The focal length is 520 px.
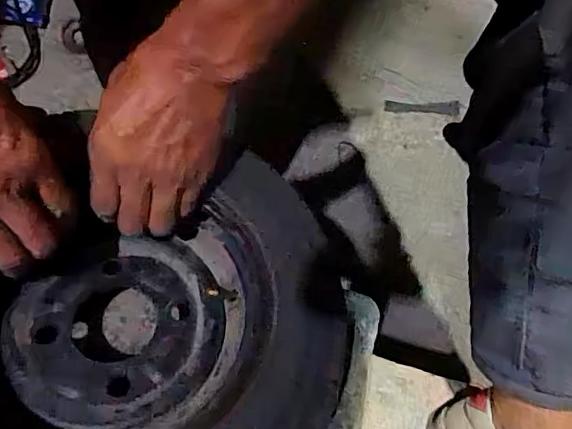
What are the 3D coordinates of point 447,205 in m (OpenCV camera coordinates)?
(0.317, -0.018, 1.019)

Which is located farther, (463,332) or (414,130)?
(414,130)

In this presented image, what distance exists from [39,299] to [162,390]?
12.2 centimetres

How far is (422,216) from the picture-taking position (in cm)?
104.9

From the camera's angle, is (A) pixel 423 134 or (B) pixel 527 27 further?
(A) pixel 423 134

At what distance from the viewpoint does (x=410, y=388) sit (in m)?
0.563

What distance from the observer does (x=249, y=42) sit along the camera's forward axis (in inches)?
12.29

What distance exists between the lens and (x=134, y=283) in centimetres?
42.4

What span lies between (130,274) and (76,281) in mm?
42

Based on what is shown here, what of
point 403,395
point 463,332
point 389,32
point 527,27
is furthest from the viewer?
point 389,32

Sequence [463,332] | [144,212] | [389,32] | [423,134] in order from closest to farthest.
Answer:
[144,212], [463,332], [423,134], [389,32]

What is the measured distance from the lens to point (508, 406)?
46.5 cm

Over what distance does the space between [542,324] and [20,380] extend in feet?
1.274

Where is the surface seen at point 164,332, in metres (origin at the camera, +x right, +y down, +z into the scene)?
(-0.094, 0.091, 0.401)

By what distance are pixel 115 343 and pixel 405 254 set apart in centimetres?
65.8

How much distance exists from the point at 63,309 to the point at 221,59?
0.761ft

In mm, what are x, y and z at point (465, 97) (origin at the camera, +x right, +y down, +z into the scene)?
(397, -259, 1147)

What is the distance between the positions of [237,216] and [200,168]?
2.05 inches

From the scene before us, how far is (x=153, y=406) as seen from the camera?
36.3 centimetres

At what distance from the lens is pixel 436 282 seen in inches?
37.15

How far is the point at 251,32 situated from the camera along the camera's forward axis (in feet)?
1.008

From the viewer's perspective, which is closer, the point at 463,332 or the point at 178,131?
the point at 178,131

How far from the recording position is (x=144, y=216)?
1.240 feet
